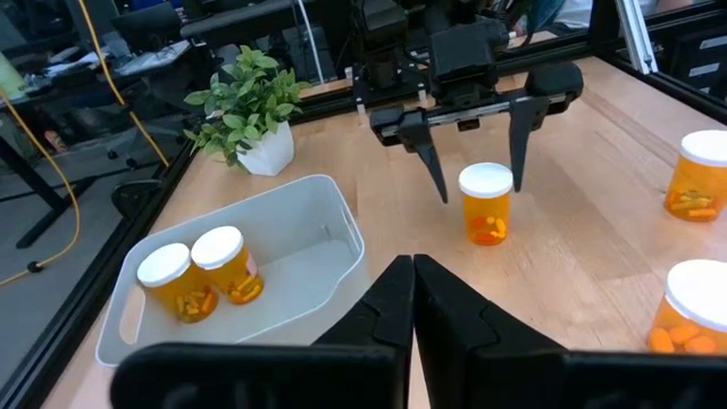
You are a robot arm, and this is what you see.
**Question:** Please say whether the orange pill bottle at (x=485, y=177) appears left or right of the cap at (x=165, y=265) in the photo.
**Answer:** Right

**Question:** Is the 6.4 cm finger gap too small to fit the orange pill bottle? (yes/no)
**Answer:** No

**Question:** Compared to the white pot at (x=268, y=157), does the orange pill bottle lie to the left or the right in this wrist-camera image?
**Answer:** Right

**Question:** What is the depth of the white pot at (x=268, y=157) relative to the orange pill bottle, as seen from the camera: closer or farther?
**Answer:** Farther

